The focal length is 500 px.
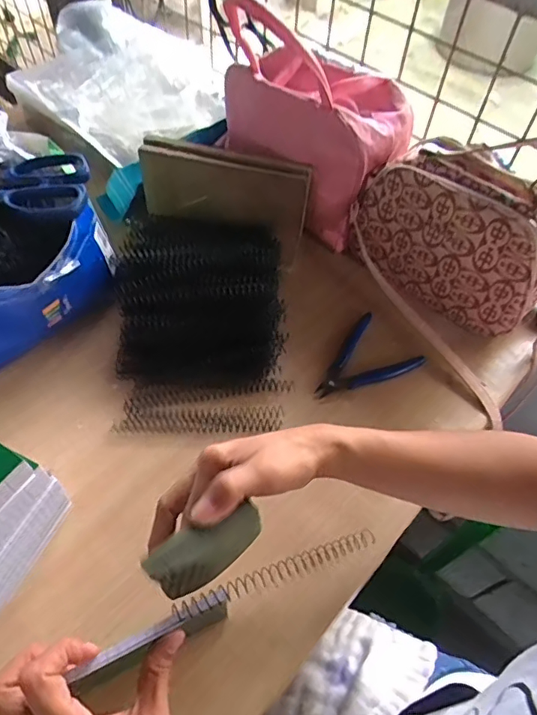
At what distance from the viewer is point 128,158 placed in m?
0.640

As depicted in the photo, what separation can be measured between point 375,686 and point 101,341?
44.7 cm

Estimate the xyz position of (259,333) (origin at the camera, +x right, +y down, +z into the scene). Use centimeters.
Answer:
(-0.9, -2.5, 52.6)

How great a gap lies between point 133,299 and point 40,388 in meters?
0.136

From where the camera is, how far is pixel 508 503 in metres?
0.375

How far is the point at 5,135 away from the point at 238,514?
446 mm

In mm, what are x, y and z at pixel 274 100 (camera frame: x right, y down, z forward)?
(6, -288, 564)

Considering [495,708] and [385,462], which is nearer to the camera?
[495,708]

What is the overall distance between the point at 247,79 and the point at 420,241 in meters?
0.269

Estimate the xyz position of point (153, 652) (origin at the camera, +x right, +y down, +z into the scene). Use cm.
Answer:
(-7.3, 18.7, 32.0)

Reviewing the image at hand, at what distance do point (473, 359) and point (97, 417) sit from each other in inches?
16.64

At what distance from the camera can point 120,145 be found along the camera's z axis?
0.660 meters

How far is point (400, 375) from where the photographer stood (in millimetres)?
548

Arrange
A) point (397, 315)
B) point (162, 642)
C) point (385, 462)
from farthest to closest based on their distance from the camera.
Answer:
point (397, 315) → point (385, 462) → point (162, 642)

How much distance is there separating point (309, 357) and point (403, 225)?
18.3 cm

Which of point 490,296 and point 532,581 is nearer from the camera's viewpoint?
point 490,296

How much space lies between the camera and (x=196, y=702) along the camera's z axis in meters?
0.378

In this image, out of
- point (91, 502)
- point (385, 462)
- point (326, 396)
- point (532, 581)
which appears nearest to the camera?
point (385, 462)

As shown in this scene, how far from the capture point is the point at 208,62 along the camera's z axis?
83.1 centimetres

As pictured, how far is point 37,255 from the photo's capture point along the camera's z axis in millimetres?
445

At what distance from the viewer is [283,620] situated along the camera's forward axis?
39.5cm

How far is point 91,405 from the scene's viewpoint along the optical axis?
0.505 meters

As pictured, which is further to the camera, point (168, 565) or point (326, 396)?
point (326, 396)
